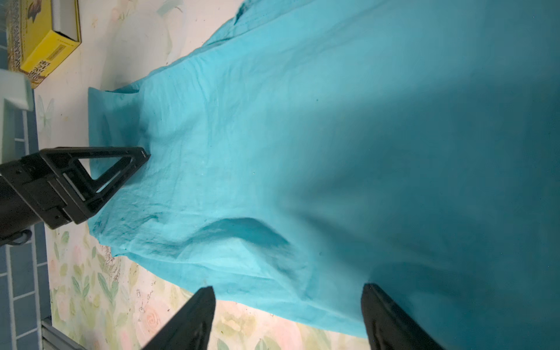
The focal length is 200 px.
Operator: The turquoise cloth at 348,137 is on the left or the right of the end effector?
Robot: right
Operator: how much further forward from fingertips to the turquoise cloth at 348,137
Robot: 68 millimeters
